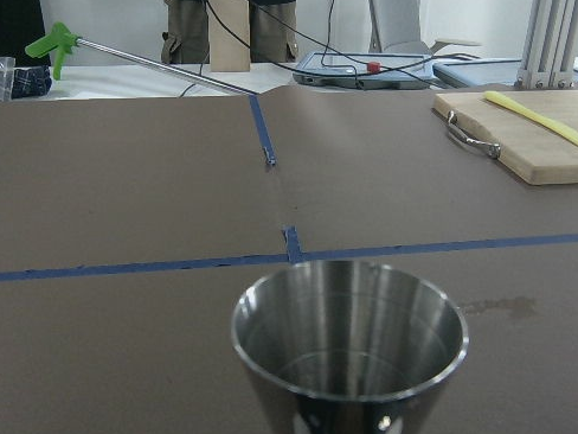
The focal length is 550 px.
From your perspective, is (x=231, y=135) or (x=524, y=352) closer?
(x=524, y=352)

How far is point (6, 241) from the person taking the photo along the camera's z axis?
381mm

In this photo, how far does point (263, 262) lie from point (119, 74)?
3.374 feet

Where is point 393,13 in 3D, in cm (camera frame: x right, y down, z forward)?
(41.8, -81.1, 217.5)

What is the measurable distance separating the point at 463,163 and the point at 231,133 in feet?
0.781

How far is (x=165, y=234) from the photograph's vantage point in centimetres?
39.1

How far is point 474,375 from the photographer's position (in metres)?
0.266

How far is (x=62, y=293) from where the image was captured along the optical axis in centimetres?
32.7

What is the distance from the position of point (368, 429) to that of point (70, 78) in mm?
1240

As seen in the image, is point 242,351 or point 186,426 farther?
point 186,426

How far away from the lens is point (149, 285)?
33.4cm

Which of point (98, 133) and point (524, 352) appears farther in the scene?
point (98, 133)

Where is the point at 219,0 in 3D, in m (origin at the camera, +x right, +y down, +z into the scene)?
(-0.152, -0.476, 1.206)

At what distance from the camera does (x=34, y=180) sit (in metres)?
0.472

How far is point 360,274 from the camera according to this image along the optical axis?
0.174m

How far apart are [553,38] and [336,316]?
669 mm

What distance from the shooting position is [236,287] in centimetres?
33.1

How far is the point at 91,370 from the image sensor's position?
270 millimetres

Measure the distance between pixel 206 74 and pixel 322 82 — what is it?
0.923 feet

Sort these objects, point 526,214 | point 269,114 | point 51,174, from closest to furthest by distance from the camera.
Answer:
point 526,214 < point 51,174 < point 269,114

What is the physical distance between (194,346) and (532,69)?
0.626 meters

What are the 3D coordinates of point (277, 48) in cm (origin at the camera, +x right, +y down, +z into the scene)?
(-3.4, -50.8, 164.7)

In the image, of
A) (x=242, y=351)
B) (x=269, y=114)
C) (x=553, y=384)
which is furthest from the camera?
(x=269, y=114)
